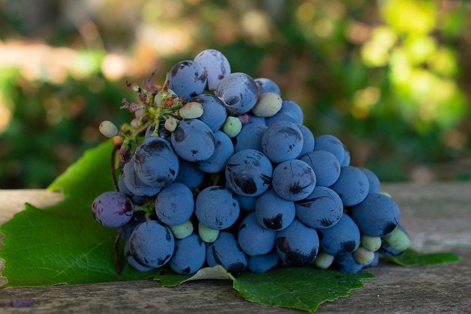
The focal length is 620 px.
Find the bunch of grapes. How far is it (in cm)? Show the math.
Pixel: (239, 182)
Opposite edges: (101, 130), (408, 238)
Size in pixels = sqrt((408 - 101)**2 + (238 - 130)**2) = 325 px
Actual size ~ 13.4 cm
Depth = focal length * actual size / size in pixels = 620 * 13.4 / 325 = 25.6 cm
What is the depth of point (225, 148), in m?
0.255
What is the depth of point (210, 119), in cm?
25.0
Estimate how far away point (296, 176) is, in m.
0.244
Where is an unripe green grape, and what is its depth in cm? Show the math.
Pixel: (267, 105)
Opposite edges: (253, 113), (280, 97)
Size in pixels = sqrt((280 - 253)**2 + (113 - 97)**2) = 31 px
Actual size ~ 1.4 cm
Depth = focal length * actual size / size in pixels = 620 * 1.4 / 31 = 28.0 cm
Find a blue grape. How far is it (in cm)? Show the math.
Pixel: (155, 162)
Opposite edges: (148, 138), (163, 186)
Size in pixels = sqrt((163 - 148)**2 + (186 - 138)**2) = 50 px
Actual size ~ 2.0 cm
Depth = focal length * actual size / size in pixels = 620 * 2.0 / 50 = 24.8 cm
